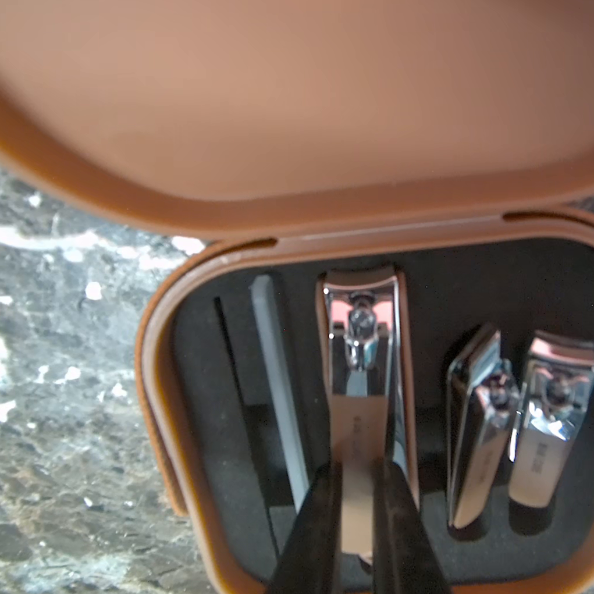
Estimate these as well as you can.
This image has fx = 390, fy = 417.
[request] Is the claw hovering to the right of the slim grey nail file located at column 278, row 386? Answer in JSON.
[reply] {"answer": true}
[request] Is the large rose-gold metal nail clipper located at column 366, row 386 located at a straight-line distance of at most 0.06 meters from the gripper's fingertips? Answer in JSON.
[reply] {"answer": true}
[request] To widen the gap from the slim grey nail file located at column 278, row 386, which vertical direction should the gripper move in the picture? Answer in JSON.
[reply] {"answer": "down"}
